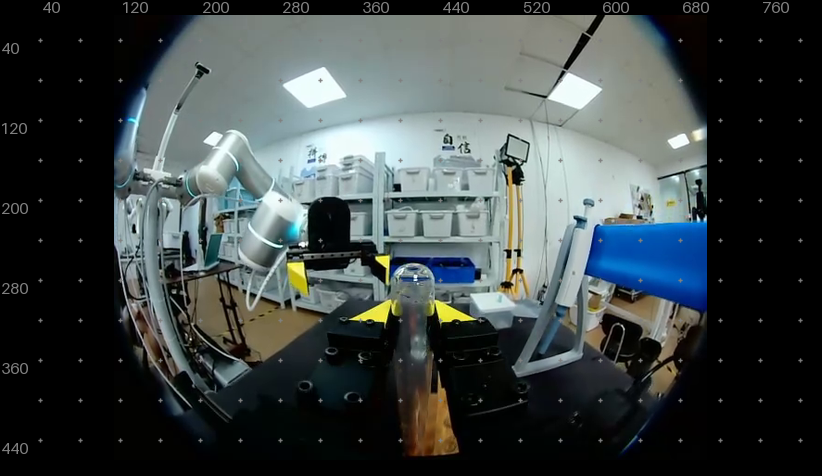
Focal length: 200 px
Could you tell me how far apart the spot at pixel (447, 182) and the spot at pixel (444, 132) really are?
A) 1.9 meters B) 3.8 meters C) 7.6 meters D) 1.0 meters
D) 1.0 meters
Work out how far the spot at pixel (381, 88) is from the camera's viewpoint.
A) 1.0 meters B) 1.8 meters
B) 1.8 meters
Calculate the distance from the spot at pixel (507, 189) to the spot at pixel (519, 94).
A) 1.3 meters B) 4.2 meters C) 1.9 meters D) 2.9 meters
A) 1.3 meters
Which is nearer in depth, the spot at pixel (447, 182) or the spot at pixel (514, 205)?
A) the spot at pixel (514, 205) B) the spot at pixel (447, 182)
B) the spot at pixel (447, 182)
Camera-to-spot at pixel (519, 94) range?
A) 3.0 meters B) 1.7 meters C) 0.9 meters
B) 1.7 meters
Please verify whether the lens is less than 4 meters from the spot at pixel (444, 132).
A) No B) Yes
B) Yes
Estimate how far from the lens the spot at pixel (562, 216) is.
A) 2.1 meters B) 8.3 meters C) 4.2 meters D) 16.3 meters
A) 2.1 meters
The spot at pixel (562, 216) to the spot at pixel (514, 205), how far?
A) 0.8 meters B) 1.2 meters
A) 0.8 meters
